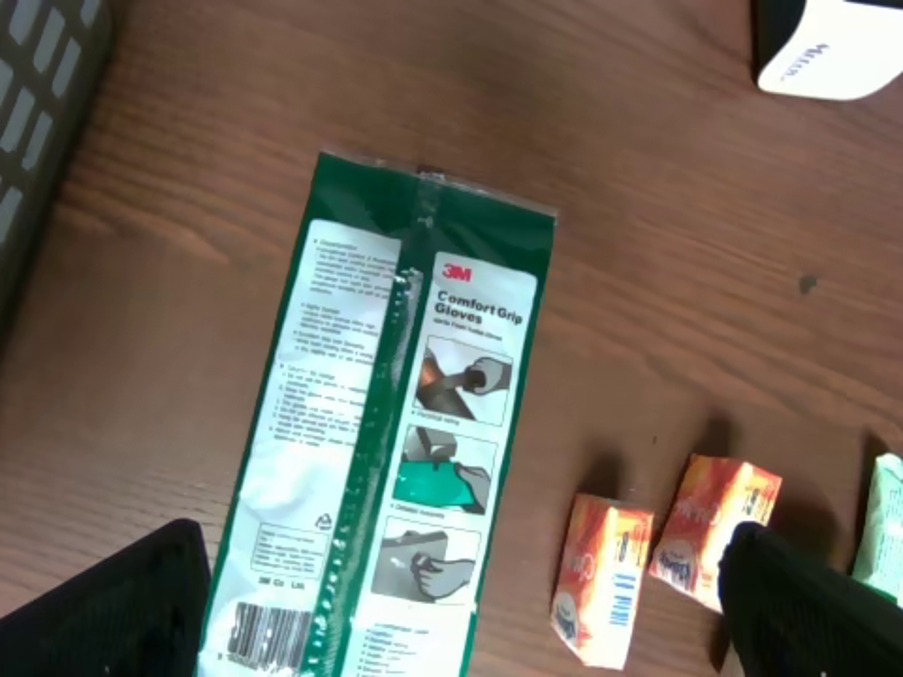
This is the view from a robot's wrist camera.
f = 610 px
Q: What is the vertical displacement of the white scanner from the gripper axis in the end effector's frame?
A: The gripper's vertical error to the white scanner, expressed in its own frame, is 7.0 centimeters up.
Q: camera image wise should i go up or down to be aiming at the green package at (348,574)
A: To face the green package at (348,574) head-on, the arm should shift in its camera frame down.
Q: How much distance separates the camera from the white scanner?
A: The range from the camera to the white scanner is 35.4 centimeters.
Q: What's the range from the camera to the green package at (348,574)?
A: The camera's distance to the green package at (348,574) comes out to 30.6 centimeters.
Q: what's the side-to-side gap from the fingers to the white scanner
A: For the fingers to line up with the white scanner, the hand should shift 22.1 centimeters to the right.
